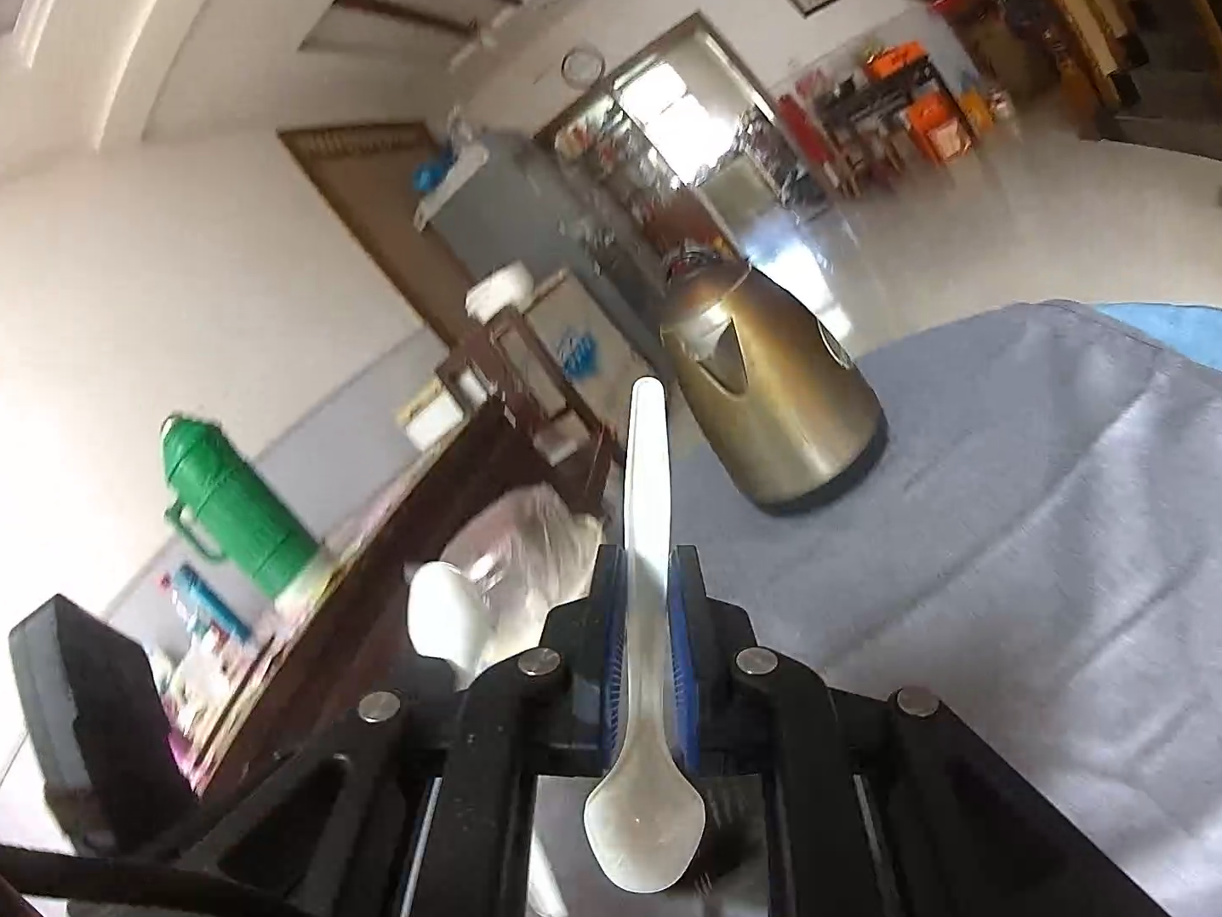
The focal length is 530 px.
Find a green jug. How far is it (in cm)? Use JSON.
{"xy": [250, 527], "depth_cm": 57.4}
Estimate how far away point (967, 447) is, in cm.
36.5
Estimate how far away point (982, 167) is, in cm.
245.8
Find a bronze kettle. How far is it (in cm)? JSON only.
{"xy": [780, 400], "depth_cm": 41.2}
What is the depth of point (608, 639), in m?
0.10
